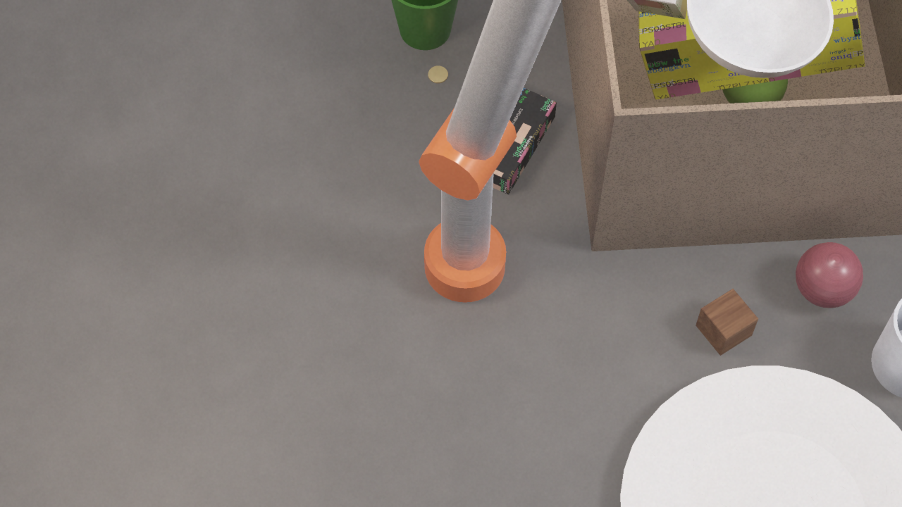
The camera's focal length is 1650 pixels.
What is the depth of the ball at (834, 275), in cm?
135.4
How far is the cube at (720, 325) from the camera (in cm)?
142.8
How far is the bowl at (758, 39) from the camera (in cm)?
139.1
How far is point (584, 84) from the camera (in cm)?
144.7
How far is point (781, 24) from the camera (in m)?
1.396
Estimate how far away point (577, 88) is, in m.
1.501
